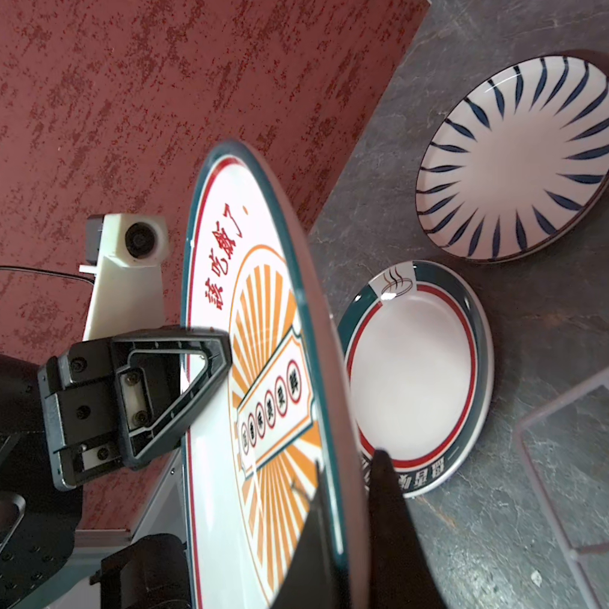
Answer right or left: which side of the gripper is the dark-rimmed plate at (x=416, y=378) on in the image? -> Right.
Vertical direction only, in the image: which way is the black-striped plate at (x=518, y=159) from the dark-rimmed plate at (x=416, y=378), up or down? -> Up.
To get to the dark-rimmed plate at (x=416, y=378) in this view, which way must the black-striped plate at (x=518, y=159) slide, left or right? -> Left.
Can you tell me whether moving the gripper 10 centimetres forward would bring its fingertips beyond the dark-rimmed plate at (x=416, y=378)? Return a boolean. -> False
